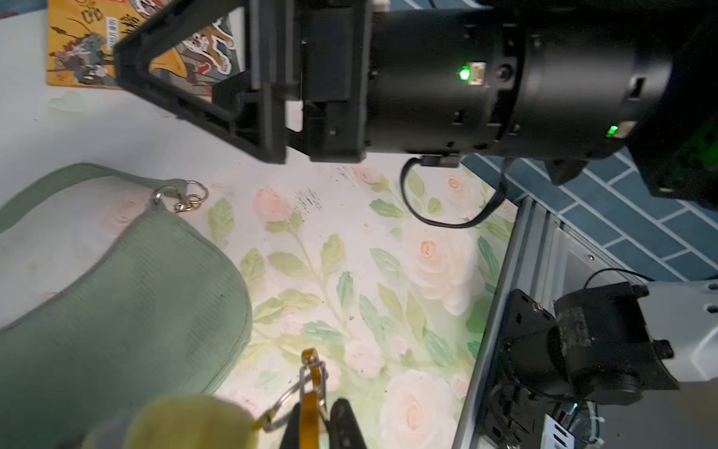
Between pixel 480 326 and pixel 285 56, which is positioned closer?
pixel 285 56

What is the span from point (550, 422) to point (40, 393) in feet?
1.649

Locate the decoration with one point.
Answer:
[176,440]

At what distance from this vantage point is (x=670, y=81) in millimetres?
115

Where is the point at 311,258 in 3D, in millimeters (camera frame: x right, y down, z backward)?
(-57, 38, -353)

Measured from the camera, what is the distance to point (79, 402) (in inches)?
8.18

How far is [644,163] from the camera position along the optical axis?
133mm

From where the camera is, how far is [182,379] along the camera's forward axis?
0.243 metres

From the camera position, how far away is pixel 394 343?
0.348 meters

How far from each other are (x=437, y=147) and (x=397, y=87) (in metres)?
0.028

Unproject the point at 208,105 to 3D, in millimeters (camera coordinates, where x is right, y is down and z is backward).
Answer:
(-53, -39, -102)

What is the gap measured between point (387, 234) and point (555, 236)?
1.093 ft

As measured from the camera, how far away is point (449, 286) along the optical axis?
0.422 metres

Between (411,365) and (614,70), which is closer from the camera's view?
(614,70)

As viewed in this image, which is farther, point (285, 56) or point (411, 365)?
point (411, 365)

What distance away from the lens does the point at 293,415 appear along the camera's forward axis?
0.084 metres

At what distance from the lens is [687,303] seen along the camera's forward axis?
277 mm

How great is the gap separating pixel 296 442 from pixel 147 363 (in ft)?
0.795
